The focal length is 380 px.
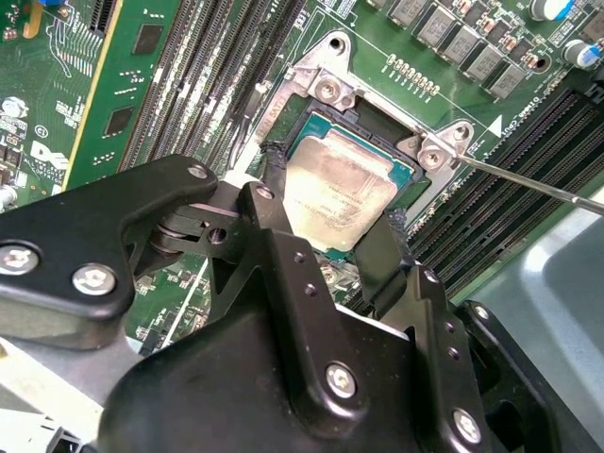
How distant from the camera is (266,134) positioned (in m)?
0.142

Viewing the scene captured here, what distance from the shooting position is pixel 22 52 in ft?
0.430

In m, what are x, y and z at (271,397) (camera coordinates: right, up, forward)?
(-0.005, -0.028, 0.061)

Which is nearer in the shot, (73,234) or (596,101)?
(73,234)

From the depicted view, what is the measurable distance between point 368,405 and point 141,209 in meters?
0.060

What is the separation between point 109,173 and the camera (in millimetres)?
144

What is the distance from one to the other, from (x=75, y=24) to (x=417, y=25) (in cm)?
11.4

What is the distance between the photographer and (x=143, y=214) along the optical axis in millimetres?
82

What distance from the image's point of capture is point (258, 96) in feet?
0.441

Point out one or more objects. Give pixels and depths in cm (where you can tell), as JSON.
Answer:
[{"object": "cpu", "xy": [344, 180], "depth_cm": 14.3}, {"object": "thin wire locking lever", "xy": [528, 180]}]

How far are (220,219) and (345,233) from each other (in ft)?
0.222

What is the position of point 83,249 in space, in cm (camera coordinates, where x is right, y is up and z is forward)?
(-3.8, -0.4, 6.5)

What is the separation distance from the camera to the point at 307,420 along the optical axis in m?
0.059

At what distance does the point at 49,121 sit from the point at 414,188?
0.481 ft

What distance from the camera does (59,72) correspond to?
135 millimetres

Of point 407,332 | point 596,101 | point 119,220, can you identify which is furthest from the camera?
point 596,101

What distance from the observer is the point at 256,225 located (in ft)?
0.319

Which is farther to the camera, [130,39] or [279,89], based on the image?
[279,89]
